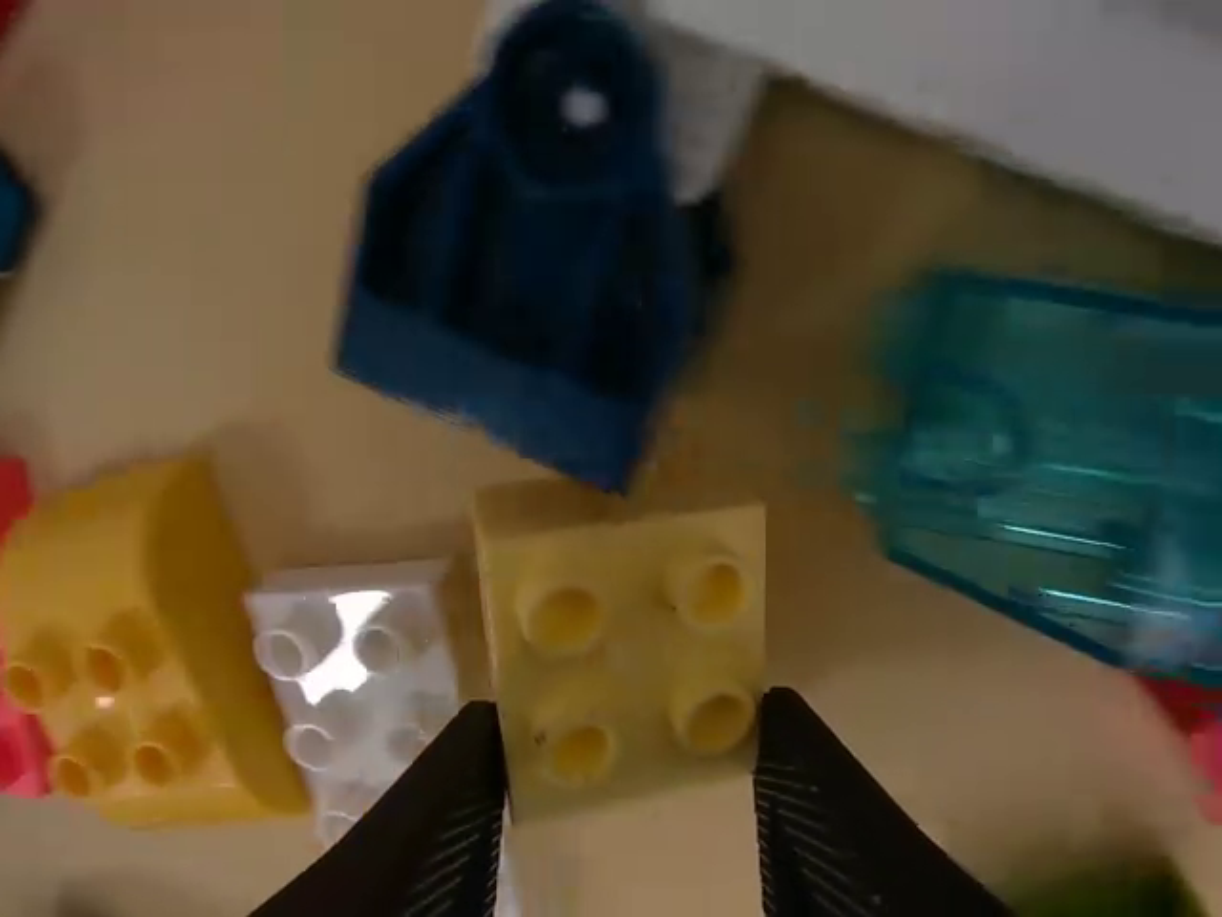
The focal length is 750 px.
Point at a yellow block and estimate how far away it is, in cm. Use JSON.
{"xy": [125, 574], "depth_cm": 10.8}
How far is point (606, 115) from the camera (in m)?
0.062
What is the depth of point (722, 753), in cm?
8.9
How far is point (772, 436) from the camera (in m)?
0.099
